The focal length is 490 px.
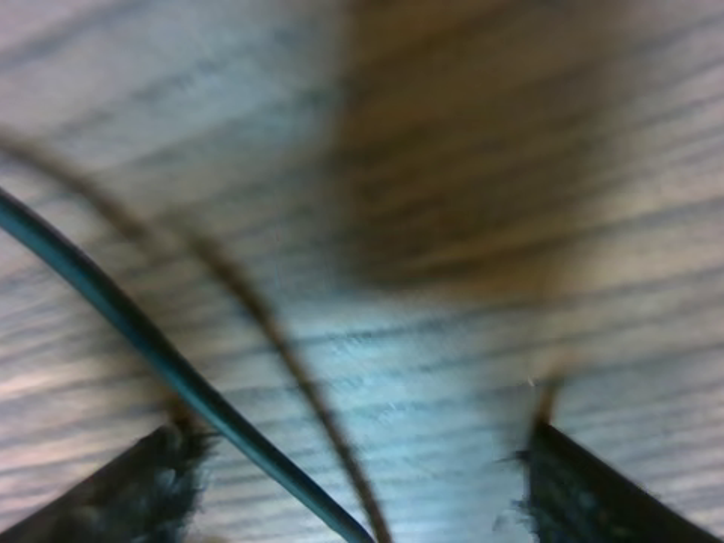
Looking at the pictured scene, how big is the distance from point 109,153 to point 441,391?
6.7 cm

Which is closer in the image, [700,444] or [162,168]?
[162,168]

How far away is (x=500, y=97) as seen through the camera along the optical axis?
6.5cm

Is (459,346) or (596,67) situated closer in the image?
(596,67)

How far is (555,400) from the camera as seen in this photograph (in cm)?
9.0

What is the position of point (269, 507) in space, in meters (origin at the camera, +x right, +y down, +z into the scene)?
(-0.020, 0.052, 0.107)

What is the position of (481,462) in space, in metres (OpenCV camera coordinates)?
(0.024, 0.038, 0.098)

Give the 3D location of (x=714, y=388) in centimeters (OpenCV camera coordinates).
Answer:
(6.4, 2.1, 8.8)

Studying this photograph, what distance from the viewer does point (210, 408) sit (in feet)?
0.295

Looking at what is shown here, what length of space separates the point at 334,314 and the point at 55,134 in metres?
0.049

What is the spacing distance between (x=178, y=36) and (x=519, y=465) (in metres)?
0.096

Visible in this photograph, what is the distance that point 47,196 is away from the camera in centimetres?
7.3

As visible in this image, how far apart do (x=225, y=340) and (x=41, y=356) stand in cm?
3.5

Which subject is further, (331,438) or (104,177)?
(331,438)

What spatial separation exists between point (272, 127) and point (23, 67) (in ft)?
0.110

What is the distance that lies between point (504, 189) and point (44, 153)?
0.067 m

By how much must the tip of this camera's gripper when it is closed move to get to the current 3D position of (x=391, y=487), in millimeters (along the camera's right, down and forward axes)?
(6, 11, 8)

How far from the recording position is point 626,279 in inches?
3.05

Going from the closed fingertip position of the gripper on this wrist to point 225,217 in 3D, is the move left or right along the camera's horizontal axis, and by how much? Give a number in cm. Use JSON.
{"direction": "left", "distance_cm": 2.1}

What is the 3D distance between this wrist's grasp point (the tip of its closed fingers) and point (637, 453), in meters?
0.054

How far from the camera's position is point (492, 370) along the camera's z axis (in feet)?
0.285

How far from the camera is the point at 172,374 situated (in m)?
0.086

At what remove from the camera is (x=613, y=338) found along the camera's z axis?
83 mm

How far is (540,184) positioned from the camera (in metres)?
0.070
